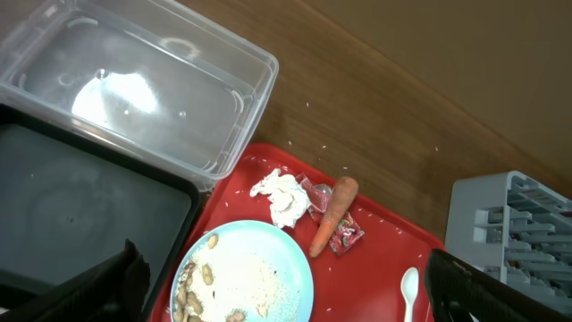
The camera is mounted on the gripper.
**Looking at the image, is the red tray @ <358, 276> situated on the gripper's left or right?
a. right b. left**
a. right

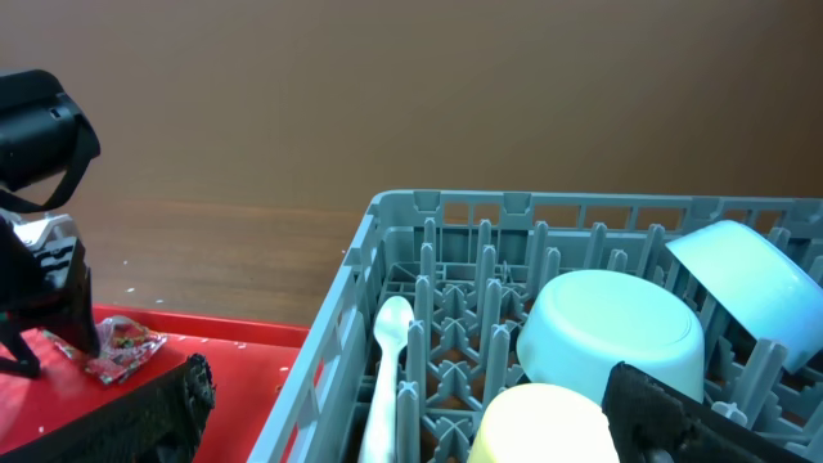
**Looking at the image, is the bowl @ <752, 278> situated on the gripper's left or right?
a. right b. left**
a. right

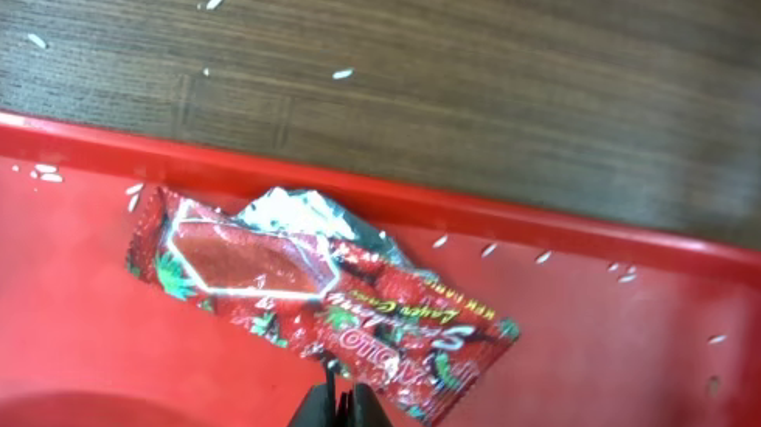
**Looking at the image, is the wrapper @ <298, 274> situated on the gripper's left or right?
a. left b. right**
a. left

